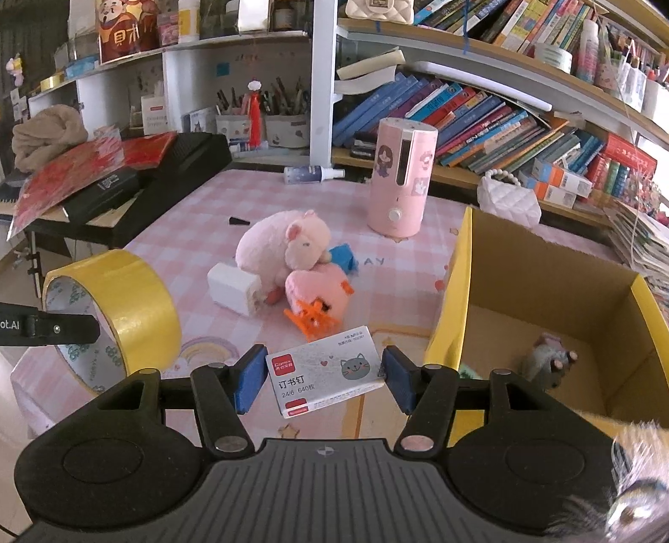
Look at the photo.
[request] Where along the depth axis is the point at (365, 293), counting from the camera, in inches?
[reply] 14.1 in
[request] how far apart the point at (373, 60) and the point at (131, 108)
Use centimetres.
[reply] 82.2 cm
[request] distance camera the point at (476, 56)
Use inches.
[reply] 19.9 in
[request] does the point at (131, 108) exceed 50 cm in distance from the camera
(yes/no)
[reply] yes
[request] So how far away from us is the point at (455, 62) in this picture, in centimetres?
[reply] 55.1 cm
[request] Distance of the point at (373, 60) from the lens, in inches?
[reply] 20.5 in
